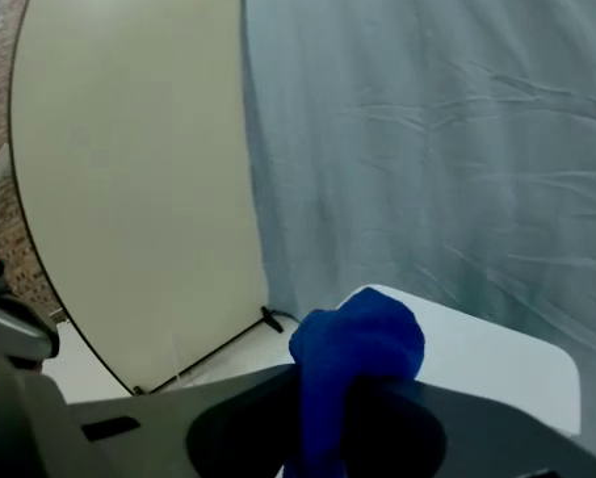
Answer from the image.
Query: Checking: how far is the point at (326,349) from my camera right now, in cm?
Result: 8.2 cm.
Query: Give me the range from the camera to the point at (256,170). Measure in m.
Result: 0.876 m.
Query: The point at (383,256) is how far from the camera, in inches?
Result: 18.6 in.
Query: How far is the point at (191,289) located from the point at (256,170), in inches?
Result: 22.9 in.
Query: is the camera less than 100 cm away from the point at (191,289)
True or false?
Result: True.
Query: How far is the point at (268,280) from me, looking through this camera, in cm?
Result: 102.2 cm.
